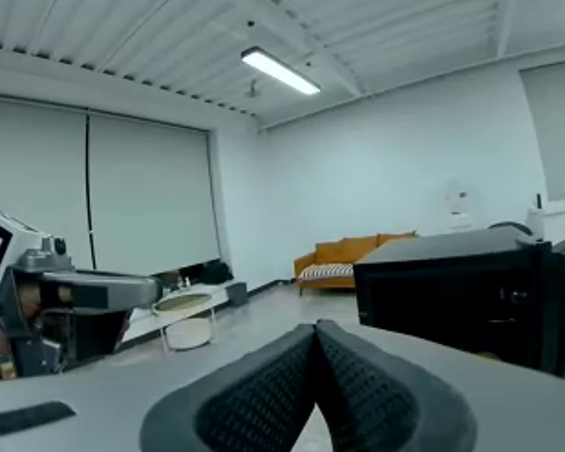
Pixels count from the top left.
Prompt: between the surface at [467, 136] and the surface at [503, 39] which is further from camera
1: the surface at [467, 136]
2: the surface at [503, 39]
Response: 1

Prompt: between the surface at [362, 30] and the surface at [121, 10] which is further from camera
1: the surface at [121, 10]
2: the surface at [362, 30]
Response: 2

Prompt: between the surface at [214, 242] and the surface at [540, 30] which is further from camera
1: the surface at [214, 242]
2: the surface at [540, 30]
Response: 1

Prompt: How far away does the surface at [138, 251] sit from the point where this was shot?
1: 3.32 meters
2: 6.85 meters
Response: 1

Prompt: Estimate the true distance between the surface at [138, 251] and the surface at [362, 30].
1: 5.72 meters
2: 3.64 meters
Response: 2

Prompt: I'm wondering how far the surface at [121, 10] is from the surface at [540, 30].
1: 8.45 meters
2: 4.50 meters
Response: 2

